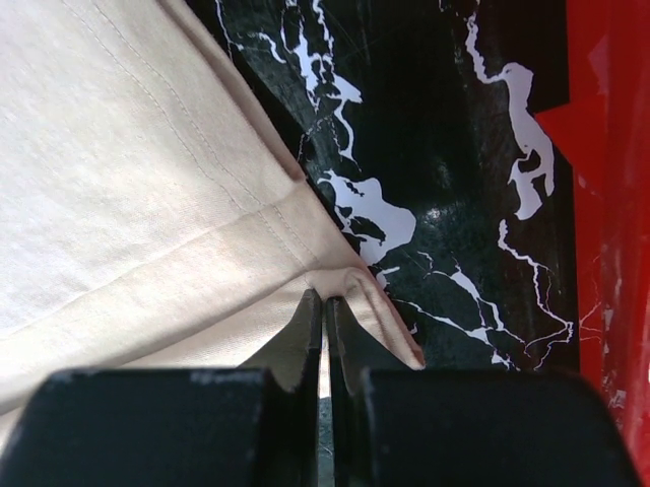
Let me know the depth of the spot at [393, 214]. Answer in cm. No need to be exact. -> approximately 14 centimetres
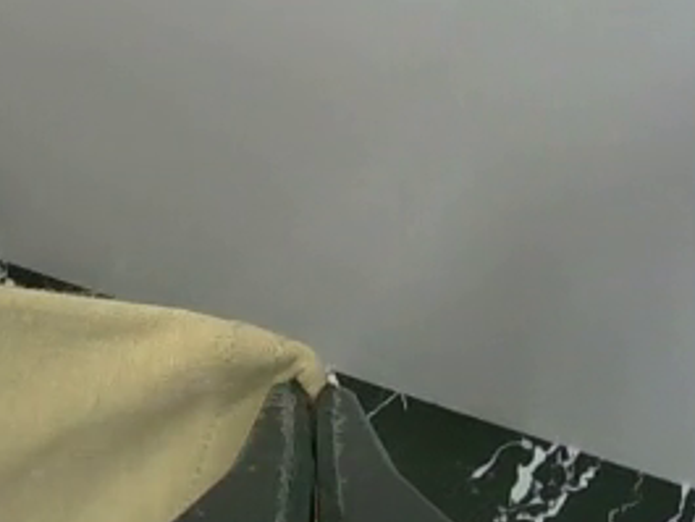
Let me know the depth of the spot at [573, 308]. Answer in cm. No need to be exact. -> approximately 50 centimetres
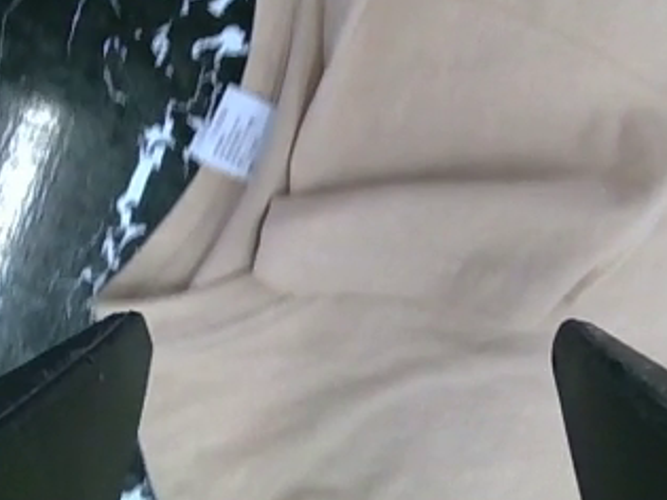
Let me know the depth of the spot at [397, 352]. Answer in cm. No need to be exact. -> approximately 35 centimetres
